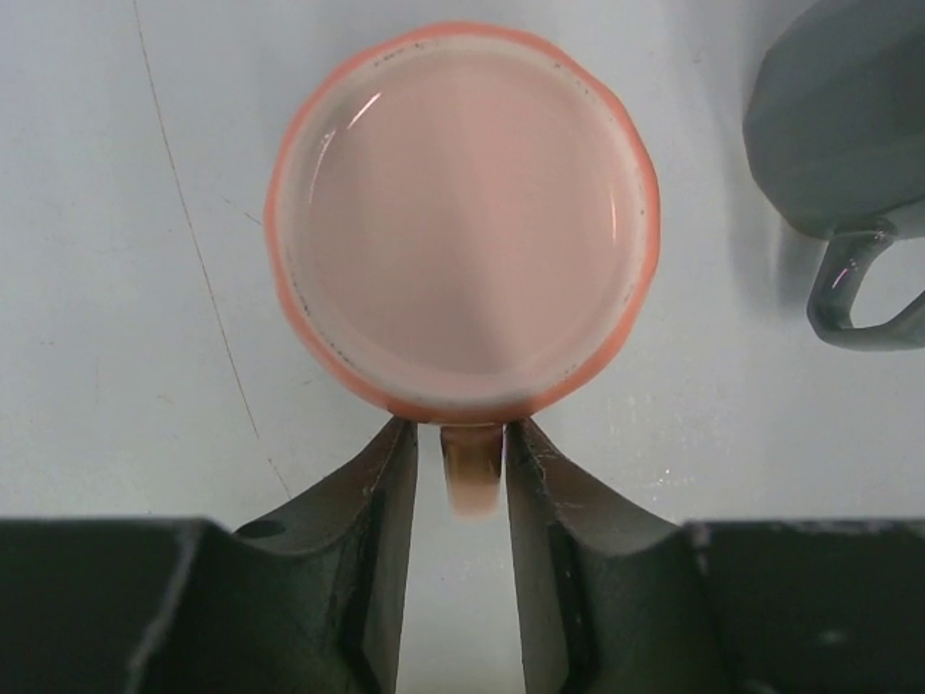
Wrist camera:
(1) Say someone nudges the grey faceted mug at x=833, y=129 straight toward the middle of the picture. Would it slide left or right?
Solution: left
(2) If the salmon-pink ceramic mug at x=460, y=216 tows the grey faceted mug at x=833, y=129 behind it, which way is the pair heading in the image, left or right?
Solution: left
